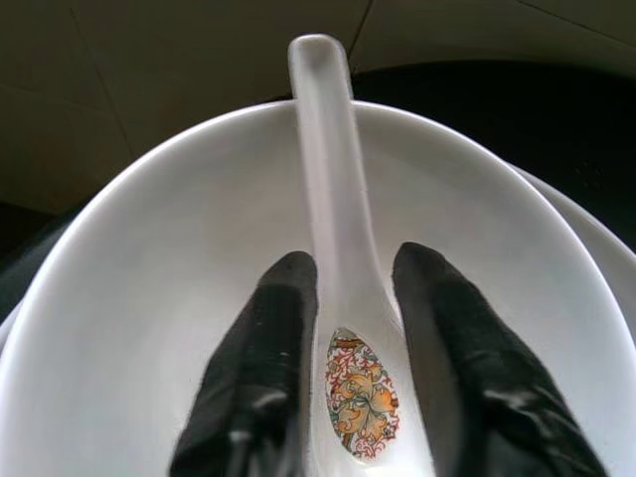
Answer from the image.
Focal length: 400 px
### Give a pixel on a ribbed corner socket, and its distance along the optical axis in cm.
I can't find the ribbed corner socket in this picture.

